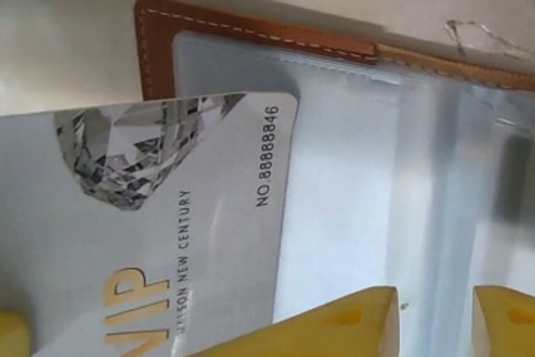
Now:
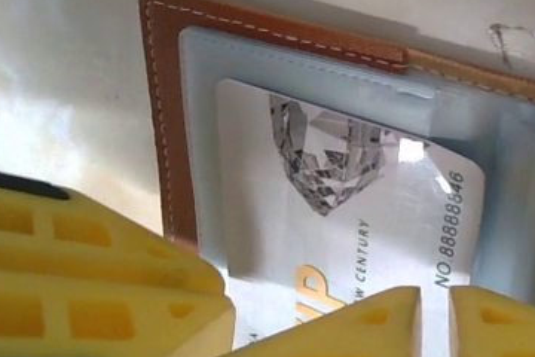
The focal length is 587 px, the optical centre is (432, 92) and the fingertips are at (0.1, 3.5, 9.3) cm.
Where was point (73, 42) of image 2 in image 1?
[63, 50]
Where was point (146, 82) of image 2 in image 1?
[139, 84]
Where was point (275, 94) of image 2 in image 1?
[263, 88]
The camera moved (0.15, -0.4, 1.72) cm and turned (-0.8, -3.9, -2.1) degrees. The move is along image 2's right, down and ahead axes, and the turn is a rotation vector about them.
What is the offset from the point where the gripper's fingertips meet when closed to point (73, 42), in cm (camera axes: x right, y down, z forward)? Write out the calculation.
In image 1: (63, 50)
Lens distortion: small
Without the rotation = (63, 50) rotated by (0.8, 3.9, 2.1) degrees = (118, 31)
Parallax in x = 118 − 73 = 45 px
Pixels from centre = 118 − 432 = -314 px
Depth = (focal length × move right − pixels from centre × move ahead) / parallax = (587 × 0.15 − (-314) × 1.72) / 45 = (88.05 − (-540.08)) / 45 = 628.13 / 45 = 14.0 cm
Right of the camera = (x − centre x) × depth / focal length = (73 − 432) × 14.0 / 587 = -8.6 cm
Down from the camera = (y − centre y) × depth / focal length = (42 − 92) × 14.0 / 587 = -1.2 cm
From the fingertips = (right, down, depth) − fingertips = (-8.6, -1.2, 14.0) − (0.1, 3.5, 9.3) = (-8.7, -4.7, 4.7) cm
Would closing now pinch that exact spot? no
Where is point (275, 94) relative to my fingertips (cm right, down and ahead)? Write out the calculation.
In image 1: (263, 88)
Lens distortion: small
Without the rotation = (263, 88) rotated by (0.8, 3.9, 2.1) degrees = (306, 75)
Parallax in x = 306 − 275 = 31 px
Pixels from centre = 306 − 432 = -126 px
Depth = (focal length × move right − pixels from centre × move ahead) / parallax = (587 × 0.15 − (-126) × 1.72) / 31 = (88.05 − (-216.72)) / 31 = 304.77 / 31 = 9.8 cm
Right of the camera = (x − centre x) × depth / focal length = (275 − 432) × 9.8 / 587 = -2.6 cm
Down from the camera = (y − centre y) × depth / focal length = (94 − 92) × 9.8 / 587 = 0.0 cm
From the fingertips = (right, down, depth) − fingertips = (-2.6, 0.0, 9.8) − (0.1, 3.5, 9.3) = (-2.7, -3.5, 0.5) cm
Would closing now pinch that exact spot? no
